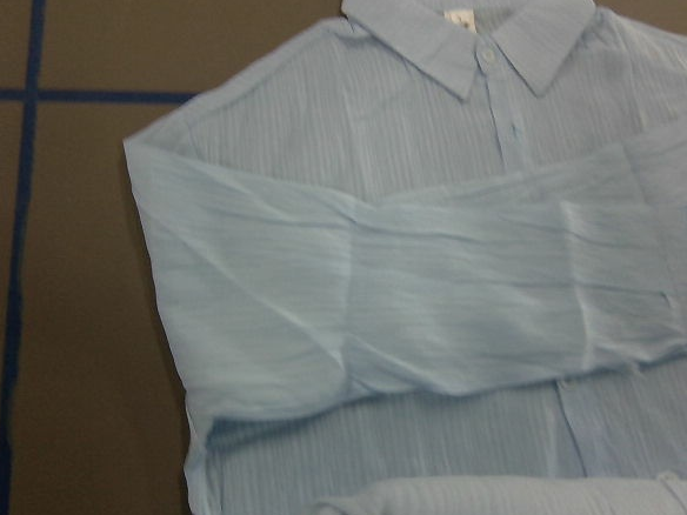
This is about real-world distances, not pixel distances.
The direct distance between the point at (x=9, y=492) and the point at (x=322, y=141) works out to 31.0 cm.
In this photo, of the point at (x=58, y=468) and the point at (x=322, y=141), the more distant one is the point at (x=322, y=141).
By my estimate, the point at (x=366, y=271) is 39.4 cm from the camera.
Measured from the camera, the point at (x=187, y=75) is 41.7 cm away.
